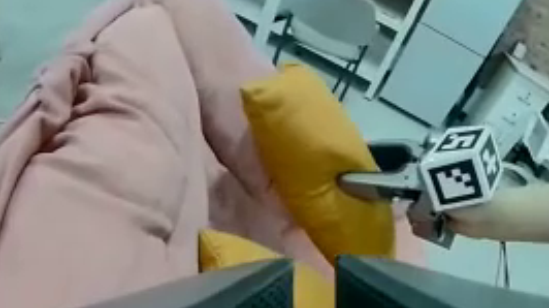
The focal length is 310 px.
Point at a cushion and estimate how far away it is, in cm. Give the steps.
Pixel: (306, 139)
Endpoints: (277, 189), (367, 146)
Size in pixels = √((367 − 277)² + (189 − 146)²) = 100 px
True size ≈ 13.7 cm
Distance = focal length × true size / size in pixels = 310 × 13.7 / 100 = 42.5 cm
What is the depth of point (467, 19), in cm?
184.5
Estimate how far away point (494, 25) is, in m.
1.794
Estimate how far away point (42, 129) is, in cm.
14.4
